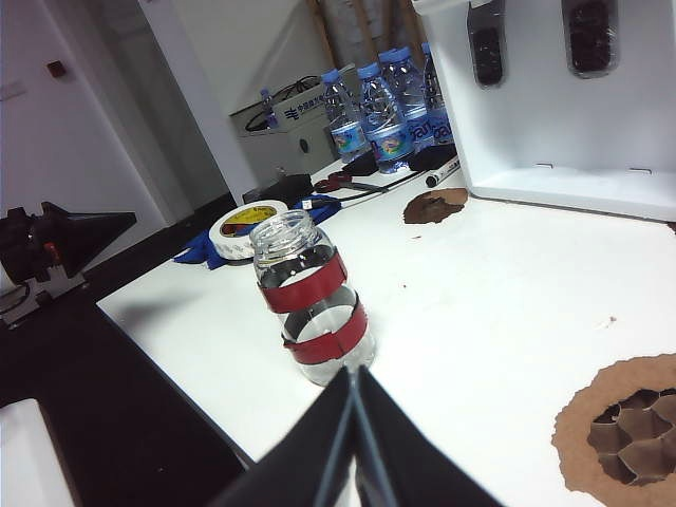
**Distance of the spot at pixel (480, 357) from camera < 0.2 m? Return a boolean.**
False

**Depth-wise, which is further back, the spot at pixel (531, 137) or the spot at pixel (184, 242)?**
spot at pixel (184, 242)

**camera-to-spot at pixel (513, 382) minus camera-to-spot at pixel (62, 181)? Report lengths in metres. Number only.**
-3.40

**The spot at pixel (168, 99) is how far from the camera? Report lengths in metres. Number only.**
4.03

